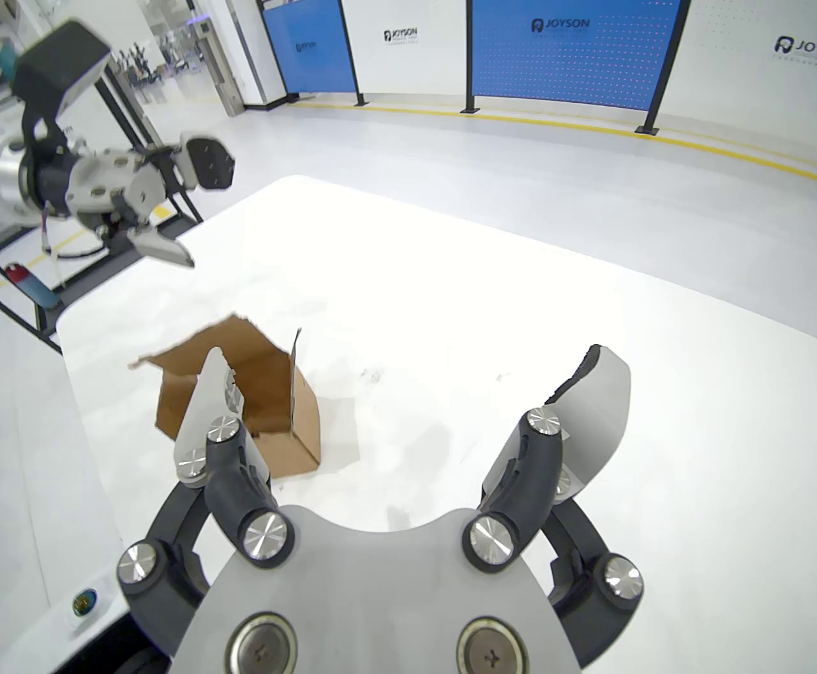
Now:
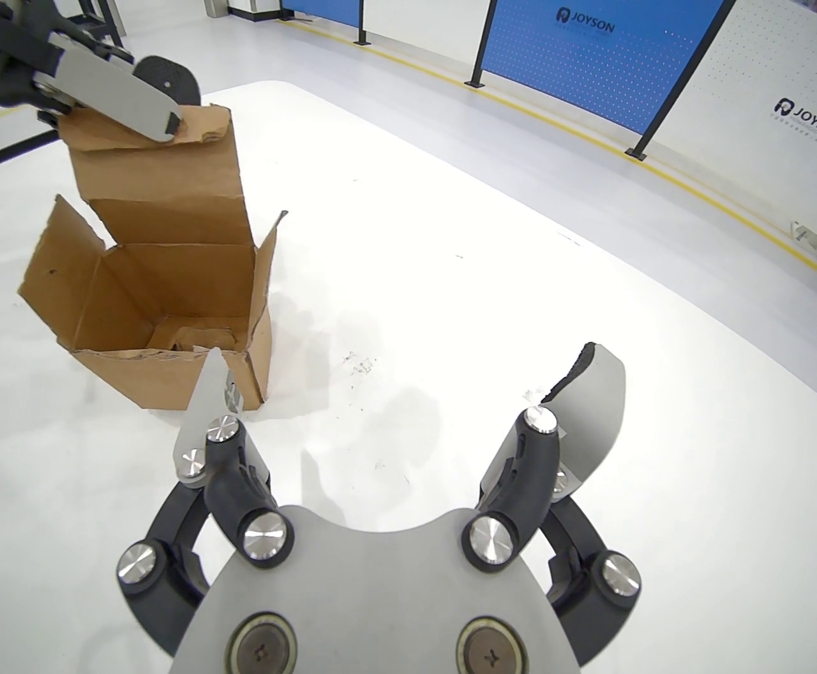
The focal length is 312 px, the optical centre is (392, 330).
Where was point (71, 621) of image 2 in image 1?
[202, 574]
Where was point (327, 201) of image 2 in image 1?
[340, 266]
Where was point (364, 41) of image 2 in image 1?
[362, 102]
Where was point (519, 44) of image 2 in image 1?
[503, 64]
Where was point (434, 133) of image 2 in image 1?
[441, 166]
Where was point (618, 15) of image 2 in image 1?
[589, 9]
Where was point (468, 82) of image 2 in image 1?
[464, 110]
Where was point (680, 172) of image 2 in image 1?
[698, 135]
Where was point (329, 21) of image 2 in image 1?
[330, 93]
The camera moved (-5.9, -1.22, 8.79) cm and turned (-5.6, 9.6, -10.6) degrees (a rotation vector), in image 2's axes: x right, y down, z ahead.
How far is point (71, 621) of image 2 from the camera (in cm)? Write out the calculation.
In image 1: (202, 574)
Lens distortion: too large to triangulate
Depth by eye: about 14.7 cm
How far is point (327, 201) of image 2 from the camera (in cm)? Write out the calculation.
In image 1: (340, 266)
Lens distortion: small
Corrected for the turn = (340, 266) rotated by (5.6, -9.6, 10.6) degrees = (299, 216)
Parallax in x = 299 - 327 = -28 px
Pixels from centre = 299 - 392 = -93 px
Depth = (focal length * move right - pixels from centre * move ahead) / parallax = (312 * (-5.9) - (-93) * 8.79) / (-28) = (-1840.8 - (-817.47)) / (-28) = -1023.33 / (-28) = 36.5 cm
